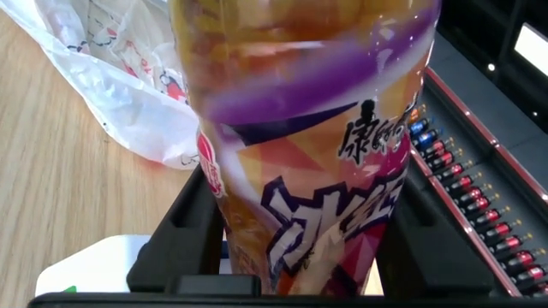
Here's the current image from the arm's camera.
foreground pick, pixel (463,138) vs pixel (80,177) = pixel (80,177)
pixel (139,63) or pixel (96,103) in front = pixel (96,103)
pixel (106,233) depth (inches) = 6.3
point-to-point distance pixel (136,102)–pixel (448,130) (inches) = 79.4
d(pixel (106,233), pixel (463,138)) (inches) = 81.4
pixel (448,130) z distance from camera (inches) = 70.7
